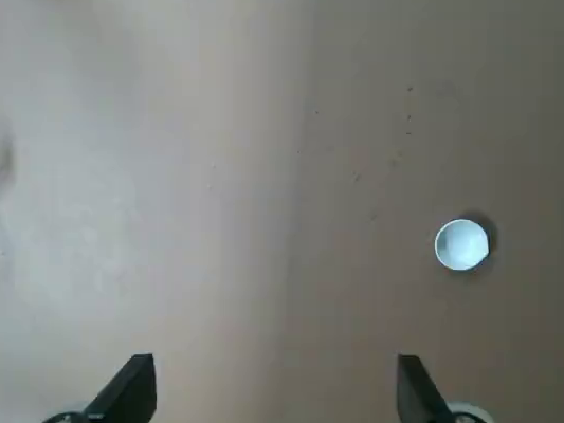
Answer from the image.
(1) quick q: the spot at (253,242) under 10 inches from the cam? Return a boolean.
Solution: False
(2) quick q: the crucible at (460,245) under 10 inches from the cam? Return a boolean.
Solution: False
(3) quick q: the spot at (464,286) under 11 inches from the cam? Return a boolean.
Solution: False
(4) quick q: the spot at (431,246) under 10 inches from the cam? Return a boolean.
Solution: False
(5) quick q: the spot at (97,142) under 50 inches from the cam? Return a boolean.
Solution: True
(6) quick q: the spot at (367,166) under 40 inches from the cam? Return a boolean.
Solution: True
